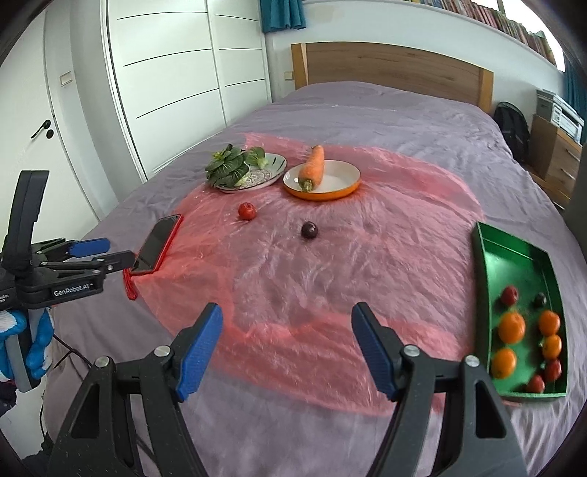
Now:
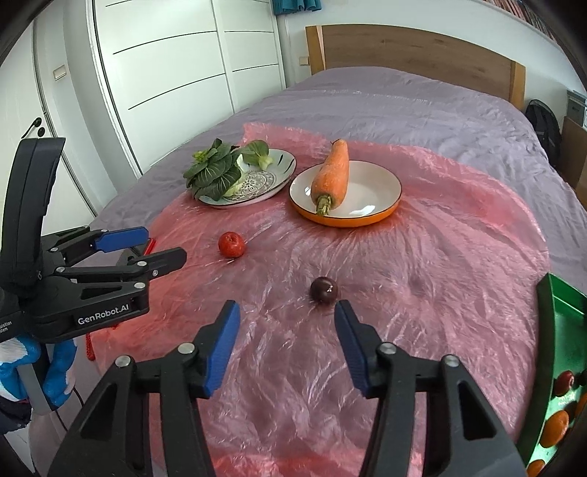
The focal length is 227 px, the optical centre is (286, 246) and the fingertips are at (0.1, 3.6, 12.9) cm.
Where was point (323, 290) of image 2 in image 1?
[309, 228]
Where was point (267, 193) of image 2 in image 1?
[266, 181]
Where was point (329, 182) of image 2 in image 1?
[310, 171]
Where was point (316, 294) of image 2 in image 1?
[305, 232]
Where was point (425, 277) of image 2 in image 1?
[374, 222]
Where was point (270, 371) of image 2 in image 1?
[280, 274]
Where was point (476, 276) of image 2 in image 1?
[411, 221]
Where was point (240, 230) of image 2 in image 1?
[251, 204]
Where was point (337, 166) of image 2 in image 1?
[315, 161]
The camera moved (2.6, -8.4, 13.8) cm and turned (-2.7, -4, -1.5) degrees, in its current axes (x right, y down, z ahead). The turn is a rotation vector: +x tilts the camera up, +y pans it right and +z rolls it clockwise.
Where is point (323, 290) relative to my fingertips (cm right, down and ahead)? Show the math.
Match in image 1: (309, 228)
Lens distortion: small
With the camera's turn undone = (309, 228) rotated by (2.7, 4, 1.5) degrees = (326, 218)
Shift in y = 218 - 290 = -72 px
Pixels from centre = 218 - 246 = -28 px
Depth = (focal length * move down - pixels from centre * move ahead) / shift = (227 * (-8.4) - (-28) * 13.8) / (-72) = (-1906.8 - (-386.4)) / (-72) = -1520.4 / (-72) = 21.1 cm
Right of the camera ≈ 3.6 cm
Down from the camera ≈ 4.3 cm
From the fingertips = (right, down, depth) - fingertips = (3.6, 4.3, 21.1) - (0.1, 3.6, 12.9) = (3.5, 0.7, 8.2) cm
Would closing now pinch that exact spot? no
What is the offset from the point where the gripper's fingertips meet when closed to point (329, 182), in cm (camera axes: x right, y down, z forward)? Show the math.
Match in image 1: (310, 171)
Lens distortion: too large to triangulate
Depth ≈ 28.6 cm
Right of the camera ≈ 5.6 cm
Down from the camera ≈ -8.3 cm
From the fingertips = (right, down, depth) - fingertips = (5.6, -8.3, 28.6) - (0.1, 3.6, 12.9) = (5.5, -11.9, 15.7) cm
Would closing now pinch that exact spot? no
